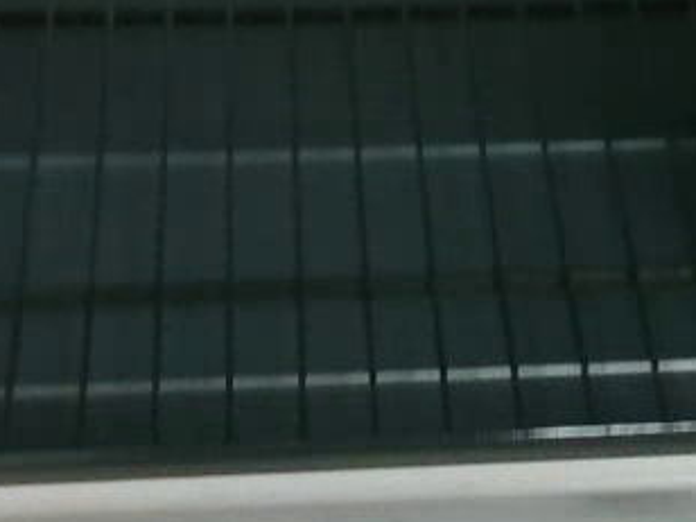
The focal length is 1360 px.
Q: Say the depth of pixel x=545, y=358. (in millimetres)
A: around 469 millimetres
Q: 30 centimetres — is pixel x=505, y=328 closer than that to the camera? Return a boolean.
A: false
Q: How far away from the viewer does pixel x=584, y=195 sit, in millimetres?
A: around 512 millimetres
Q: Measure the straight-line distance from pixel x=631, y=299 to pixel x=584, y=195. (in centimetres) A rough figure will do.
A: around 5 centimetres
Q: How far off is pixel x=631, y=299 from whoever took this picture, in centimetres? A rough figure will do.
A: around 48 centimetres
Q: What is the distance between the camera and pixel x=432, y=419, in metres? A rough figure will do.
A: around 0.46 metres
